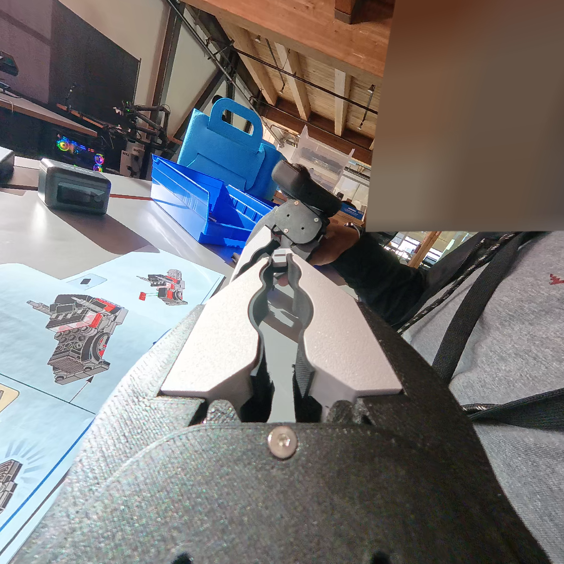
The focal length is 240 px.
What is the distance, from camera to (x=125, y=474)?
0.046 metres

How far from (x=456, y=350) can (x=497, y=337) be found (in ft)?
0.111

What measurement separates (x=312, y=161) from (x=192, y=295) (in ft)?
6.224

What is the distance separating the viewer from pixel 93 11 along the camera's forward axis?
3056mm

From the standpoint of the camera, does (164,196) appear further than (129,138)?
No

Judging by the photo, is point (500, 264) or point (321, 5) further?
point (321, 5)

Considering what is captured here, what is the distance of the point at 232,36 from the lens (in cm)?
469.9

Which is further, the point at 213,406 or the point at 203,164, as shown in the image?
the point at 203,164

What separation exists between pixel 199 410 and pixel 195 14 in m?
6.552

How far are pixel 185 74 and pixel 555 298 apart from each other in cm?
658.3

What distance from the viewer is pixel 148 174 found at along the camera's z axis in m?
4.103

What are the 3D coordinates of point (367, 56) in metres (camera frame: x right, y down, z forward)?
(1.147, -3.006, 3.159)

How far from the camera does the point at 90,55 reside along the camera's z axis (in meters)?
3.155

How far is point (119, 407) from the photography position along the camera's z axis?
6.0 centimetres

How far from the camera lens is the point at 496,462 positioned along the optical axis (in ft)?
0.477

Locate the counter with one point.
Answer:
(45, 232)

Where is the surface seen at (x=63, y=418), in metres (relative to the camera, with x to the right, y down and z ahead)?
(-0.117, 0.074, 0.127)

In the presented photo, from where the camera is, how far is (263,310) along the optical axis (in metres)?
0.107
